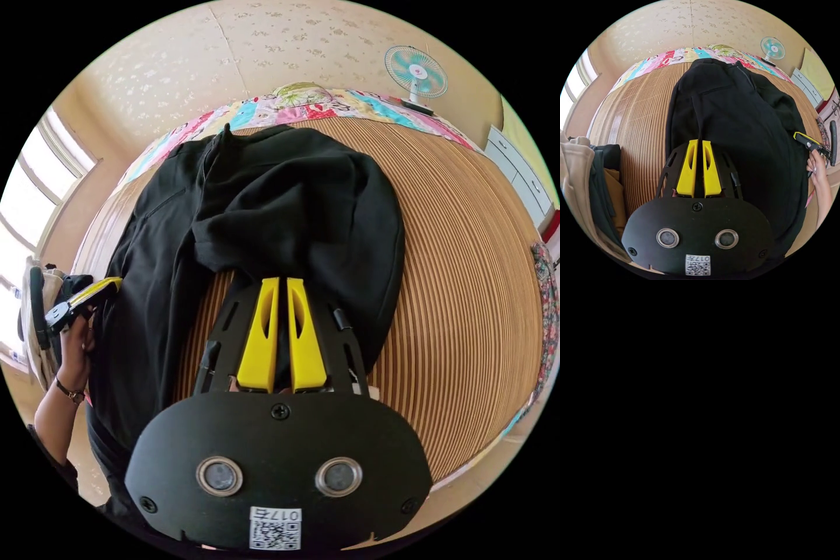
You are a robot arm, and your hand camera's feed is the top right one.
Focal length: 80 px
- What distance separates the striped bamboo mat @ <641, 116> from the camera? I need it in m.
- 0.205m.
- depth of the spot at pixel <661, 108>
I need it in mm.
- 210mm.
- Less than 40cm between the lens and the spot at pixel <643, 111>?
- Yes.
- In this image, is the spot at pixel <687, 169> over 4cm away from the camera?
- Yes.
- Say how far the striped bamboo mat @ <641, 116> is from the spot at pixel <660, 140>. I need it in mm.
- 115mm.
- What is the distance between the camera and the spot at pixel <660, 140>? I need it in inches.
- 7.0in.
